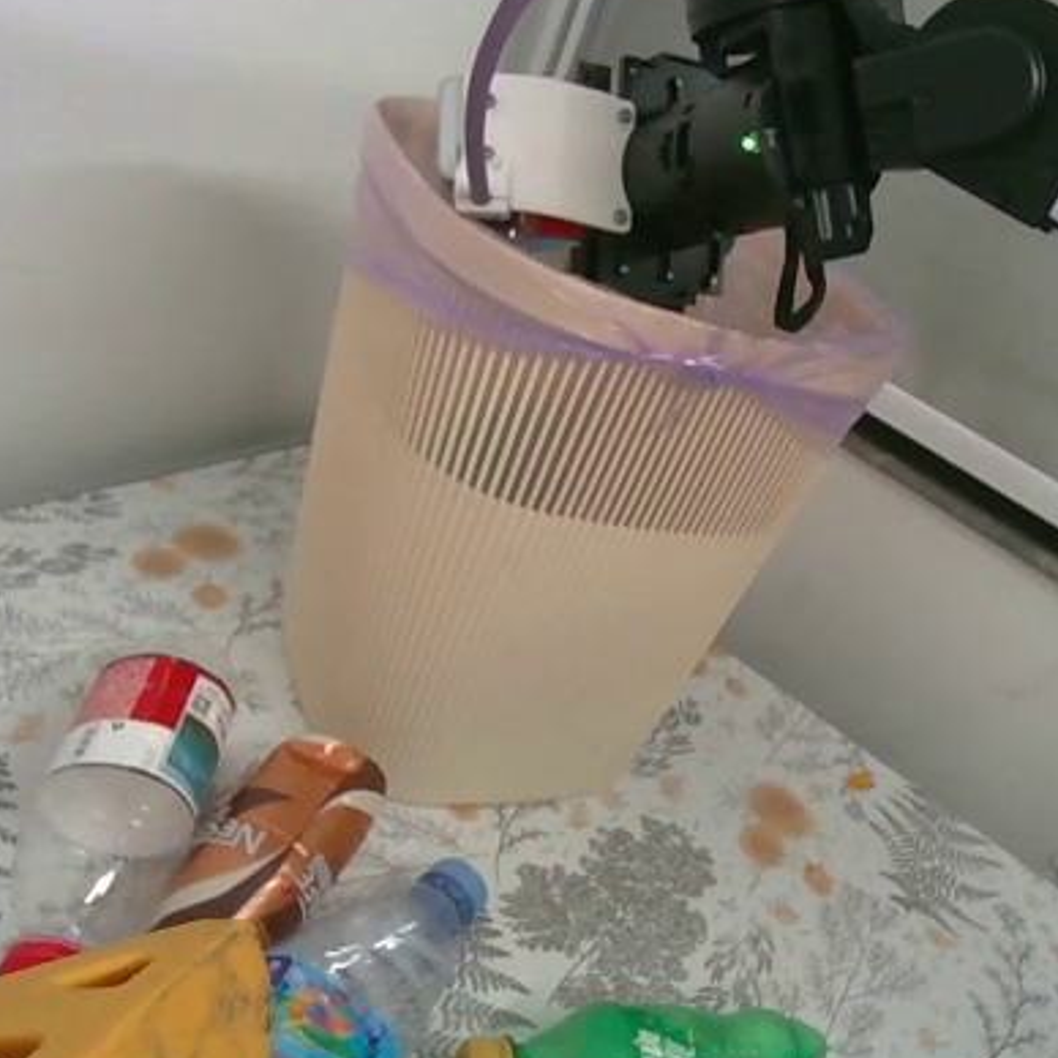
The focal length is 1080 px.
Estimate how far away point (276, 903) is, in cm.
43.2
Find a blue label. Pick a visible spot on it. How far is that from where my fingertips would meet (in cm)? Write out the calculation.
Where the fingertips would meet: pixel (683, 970), depth: about 9.3 cm
Blue label: pixel (342, 1040), depth: about 38.9 cm
Ahead = object depth - fingertip depth = 38.9 - 9.3 = 29.6 cm
Right of the fingertips: about -11.8 cm
Down from the fingertips: about 13.6 cm
Total distance = sqrt(ahead^2 + right^2 + down^2) = sqrt(29.6^2 + (-11.8)^2 + 13.6^2) = 34.6 cm
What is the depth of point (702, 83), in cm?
42.4
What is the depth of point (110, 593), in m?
0.60
